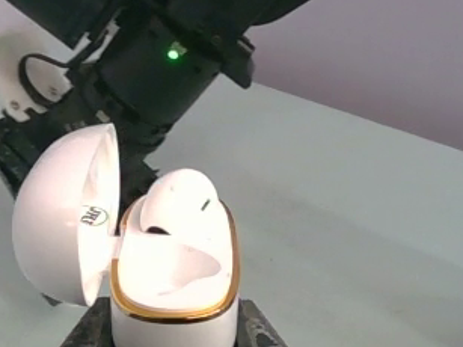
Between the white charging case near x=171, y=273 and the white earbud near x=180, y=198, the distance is 2.2 cm.
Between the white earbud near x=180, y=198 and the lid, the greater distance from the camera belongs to the white earbud.
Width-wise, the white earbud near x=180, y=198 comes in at 1.5 cm.
